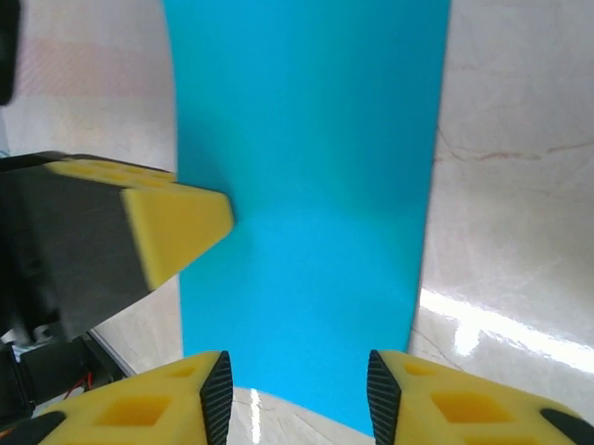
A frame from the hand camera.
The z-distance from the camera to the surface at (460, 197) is 12 centimetres.
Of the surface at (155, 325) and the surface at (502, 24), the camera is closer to the surface at (502, 24).
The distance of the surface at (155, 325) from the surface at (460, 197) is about 27 centimetres.
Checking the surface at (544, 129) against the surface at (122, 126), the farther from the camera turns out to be the surface at (122, 126).
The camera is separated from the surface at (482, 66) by 11 centimetres.
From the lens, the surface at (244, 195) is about 16 centimetres away.
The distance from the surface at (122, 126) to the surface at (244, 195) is 18 centimetres.
